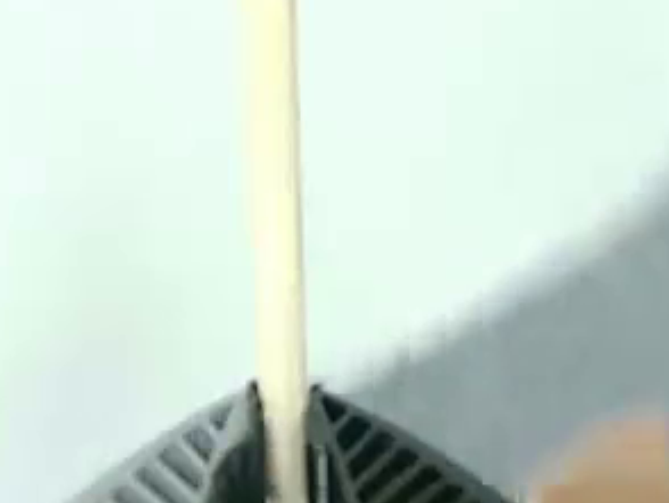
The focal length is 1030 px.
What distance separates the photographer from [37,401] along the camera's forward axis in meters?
0.489

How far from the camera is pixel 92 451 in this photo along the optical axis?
0.503m

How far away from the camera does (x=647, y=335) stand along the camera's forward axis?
557mm

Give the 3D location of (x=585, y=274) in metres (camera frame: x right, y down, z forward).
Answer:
(0.144, 0.013, 0.589)

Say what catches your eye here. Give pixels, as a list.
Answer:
- wooden chopstick (265,71)

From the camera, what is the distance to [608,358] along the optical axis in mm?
545

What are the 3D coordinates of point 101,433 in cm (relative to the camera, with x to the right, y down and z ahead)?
(-11.3, 8.8, 50.7)

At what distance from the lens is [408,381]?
53.4 centimetres

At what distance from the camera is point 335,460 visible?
112 mm

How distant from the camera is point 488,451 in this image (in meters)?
0.504

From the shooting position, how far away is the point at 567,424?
0.516m
